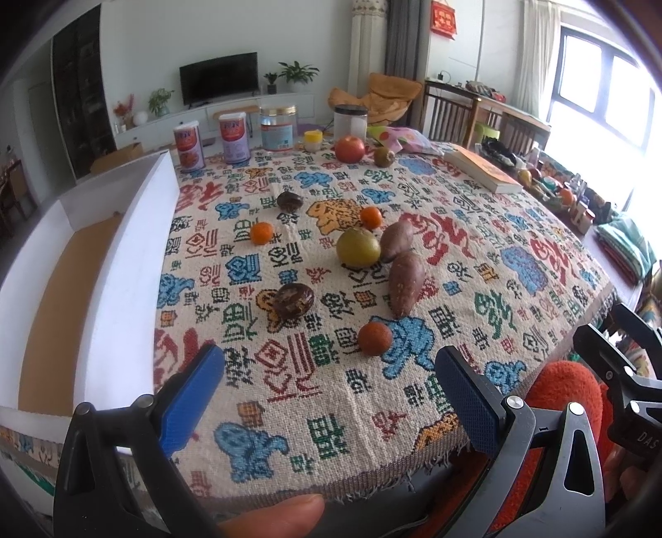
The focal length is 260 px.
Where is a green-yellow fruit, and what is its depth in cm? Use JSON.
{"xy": [357, 247], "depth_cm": 28.7}
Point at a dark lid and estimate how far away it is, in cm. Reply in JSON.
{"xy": [343, 109], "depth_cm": 52.8}
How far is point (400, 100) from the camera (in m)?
1.896
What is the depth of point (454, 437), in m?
0.177
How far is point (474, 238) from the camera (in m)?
0.370
